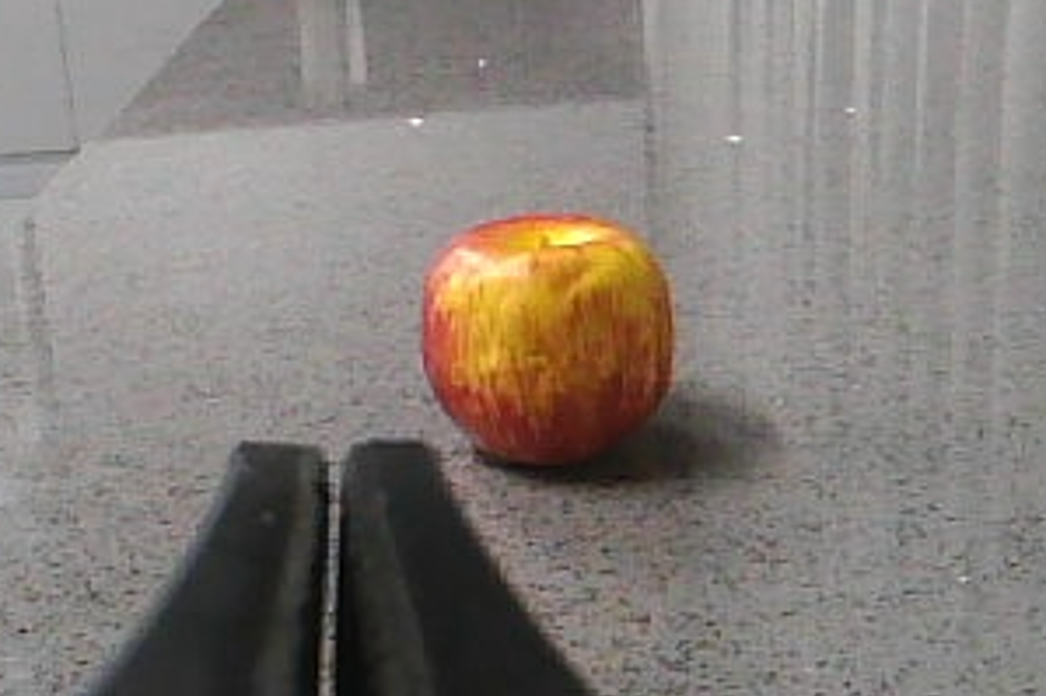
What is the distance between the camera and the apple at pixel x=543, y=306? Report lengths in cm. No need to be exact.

around 47 centimeters

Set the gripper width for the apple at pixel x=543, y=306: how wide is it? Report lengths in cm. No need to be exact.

around 7 centimeters

